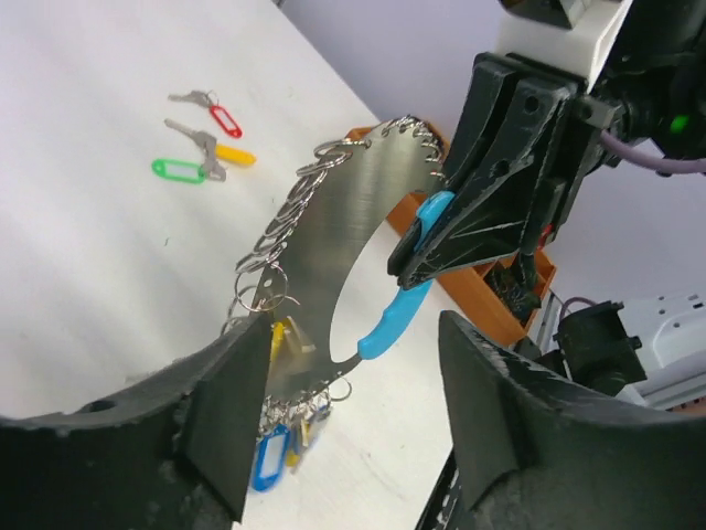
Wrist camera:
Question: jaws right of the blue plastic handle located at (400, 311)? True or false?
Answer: False.

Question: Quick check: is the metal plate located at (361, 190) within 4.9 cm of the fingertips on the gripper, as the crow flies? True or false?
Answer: False.

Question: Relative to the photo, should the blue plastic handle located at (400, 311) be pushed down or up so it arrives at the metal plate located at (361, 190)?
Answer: Up.

